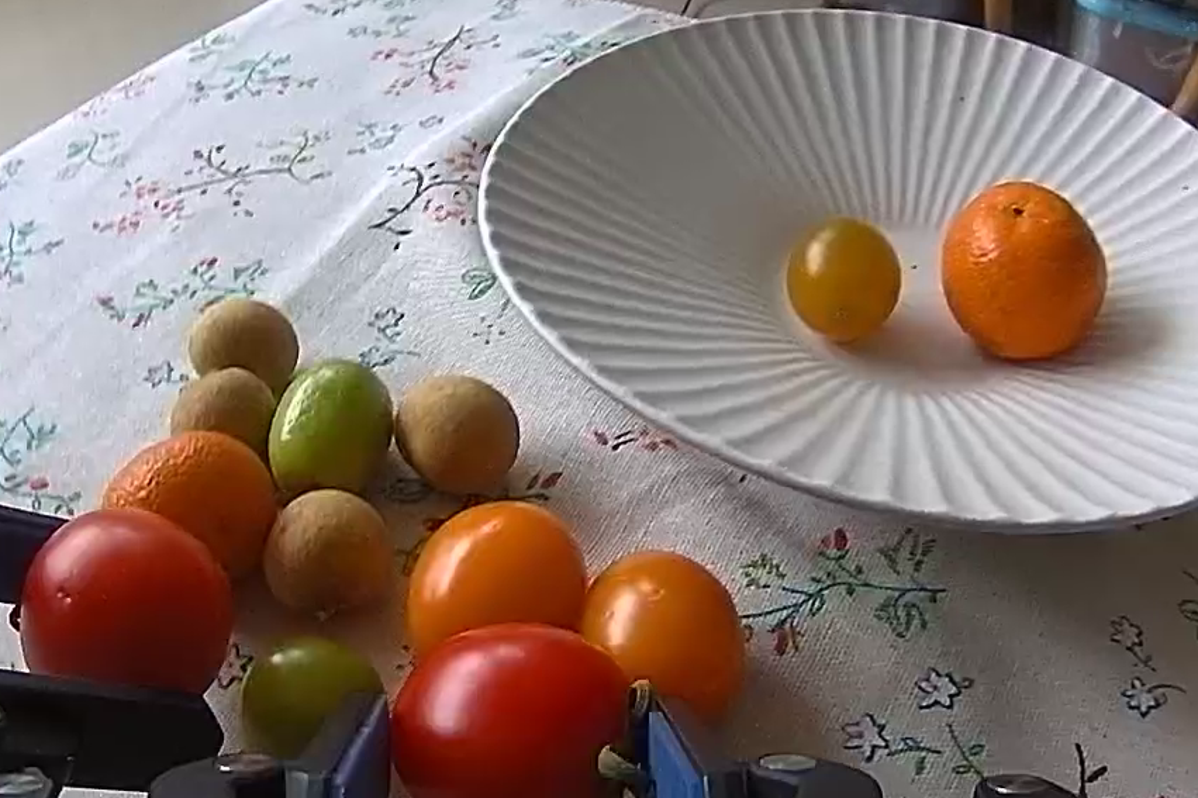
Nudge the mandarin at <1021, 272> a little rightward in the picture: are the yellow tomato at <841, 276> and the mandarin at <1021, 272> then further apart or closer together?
Further apart.
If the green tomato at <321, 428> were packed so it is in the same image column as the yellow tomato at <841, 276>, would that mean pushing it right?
Yes.
